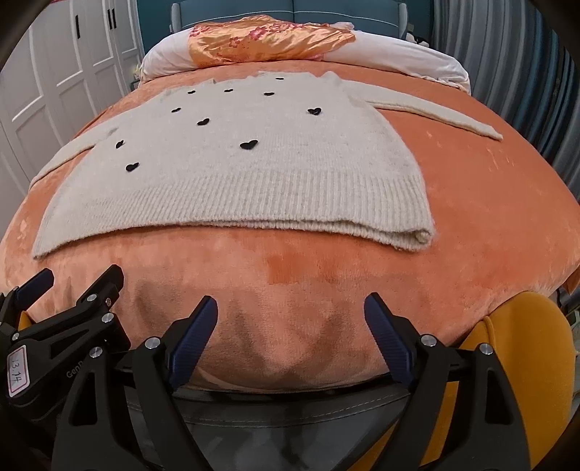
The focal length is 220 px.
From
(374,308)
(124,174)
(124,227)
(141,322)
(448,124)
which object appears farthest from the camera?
(448,124)

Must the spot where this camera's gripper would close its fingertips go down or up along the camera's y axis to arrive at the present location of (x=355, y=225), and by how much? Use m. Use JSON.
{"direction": "up", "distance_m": 0.044}

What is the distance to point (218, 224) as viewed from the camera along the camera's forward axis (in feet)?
0.554

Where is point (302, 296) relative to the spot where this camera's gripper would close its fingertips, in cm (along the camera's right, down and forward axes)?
(0.6, 0.2, 1.1)

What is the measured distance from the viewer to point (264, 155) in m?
0.218

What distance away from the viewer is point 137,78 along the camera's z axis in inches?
47.96

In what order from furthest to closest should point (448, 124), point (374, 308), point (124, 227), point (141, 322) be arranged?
1. point (448, 124)
2. point (124, 227)
3. point (141, 322)
4. point (374, 308)

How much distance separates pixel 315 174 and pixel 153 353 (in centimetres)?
18.1

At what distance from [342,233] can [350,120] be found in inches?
7.89

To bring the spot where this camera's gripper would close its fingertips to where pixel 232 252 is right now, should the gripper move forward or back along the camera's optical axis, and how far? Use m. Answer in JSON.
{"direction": "forward", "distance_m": 0.028}

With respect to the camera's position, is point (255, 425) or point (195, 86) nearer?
point (255, 425)

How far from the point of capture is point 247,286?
0.470 feet

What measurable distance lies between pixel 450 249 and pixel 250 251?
6.57 inches

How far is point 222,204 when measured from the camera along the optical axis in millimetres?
175

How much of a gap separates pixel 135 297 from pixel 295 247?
0.129m

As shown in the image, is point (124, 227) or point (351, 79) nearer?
point (124, 227)

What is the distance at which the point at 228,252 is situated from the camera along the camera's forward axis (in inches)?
6.20

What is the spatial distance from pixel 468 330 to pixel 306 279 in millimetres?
142

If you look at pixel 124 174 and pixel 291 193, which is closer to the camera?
pixel 291 193

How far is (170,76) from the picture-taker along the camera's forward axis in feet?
2.425

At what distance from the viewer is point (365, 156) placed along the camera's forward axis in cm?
21.7

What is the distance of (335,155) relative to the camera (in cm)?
21.6

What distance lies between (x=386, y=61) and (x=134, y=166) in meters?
1.015

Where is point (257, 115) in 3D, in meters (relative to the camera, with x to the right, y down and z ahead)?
(-0.048, -0.175, 0.288)

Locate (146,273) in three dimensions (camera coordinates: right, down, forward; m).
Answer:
(-0.112, 0.029, 0.147)

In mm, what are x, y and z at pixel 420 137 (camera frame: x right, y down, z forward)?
(197, -150, 273)

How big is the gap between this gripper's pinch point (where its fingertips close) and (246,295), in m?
0.032
